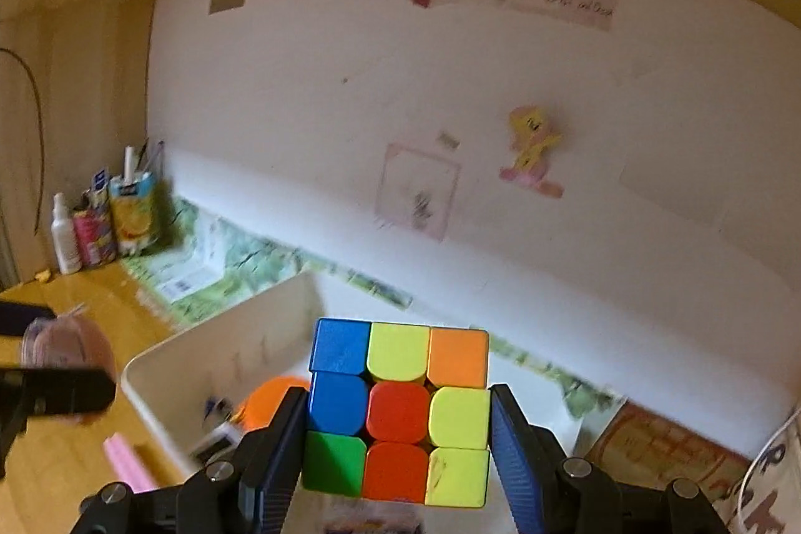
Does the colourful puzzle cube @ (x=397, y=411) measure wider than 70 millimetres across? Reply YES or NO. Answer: NO
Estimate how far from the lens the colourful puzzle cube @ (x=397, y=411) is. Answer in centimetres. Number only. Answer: 10.8
